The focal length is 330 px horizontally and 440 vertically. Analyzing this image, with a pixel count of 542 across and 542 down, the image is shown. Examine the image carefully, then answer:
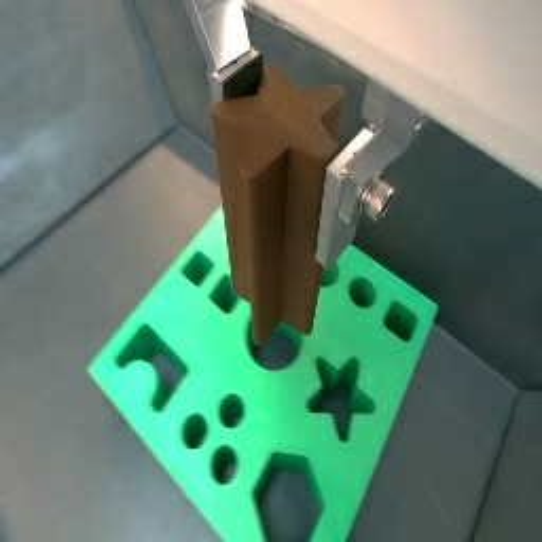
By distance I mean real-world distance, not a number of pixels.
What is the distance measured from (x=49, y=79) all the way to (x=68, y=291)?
21.2cm

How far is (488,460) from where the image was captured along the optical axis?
295 mm

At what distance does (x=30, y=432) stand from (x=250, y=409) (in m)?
0.22

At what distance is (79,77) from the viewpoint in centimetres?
44.2

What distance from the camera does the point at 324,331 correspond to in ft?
0.99

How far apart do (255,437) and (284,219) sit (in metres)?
0.17

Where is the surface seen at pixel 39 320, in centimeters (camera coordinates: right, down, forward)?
(-25.5, 4.2, 37.0)

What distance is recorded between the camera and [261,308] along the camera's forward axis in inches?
6.46

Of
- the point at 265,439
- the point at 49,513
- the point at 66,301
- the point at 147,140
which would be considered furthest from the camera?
the point at 147,140

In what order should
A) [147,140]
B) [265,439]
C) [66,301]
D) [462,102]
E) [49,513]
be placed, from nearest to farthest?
[462,102] → [265,439] → [49,513] → [66,301] → [147,140]

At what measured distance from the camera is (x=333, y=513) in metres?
0.24

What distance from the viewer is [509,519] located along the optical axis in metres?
0.26

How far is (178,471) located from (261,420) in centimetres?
7.0

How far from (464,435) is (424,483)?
5.5 centimetres

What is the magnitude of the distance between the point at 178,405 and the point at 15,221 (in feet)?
0.99

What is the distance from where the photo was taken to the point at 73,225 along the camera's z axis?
0.43m

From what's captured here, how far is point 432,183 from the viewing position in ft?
0.98

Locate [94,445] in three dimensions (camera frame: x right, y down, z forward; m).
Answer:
(-0.161, 0.124, 0.310)

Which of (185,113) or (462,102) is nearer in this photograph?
(462,102)

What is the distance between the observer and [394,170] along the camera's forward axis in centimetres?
31.7

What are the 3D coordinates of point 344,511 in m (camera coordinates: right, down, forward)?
(0.057, 0.131, 0.238)

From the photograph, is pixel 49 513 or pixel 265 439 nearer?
pixel 265 439

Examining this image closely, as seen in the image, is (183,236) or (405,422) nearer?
(405,422)
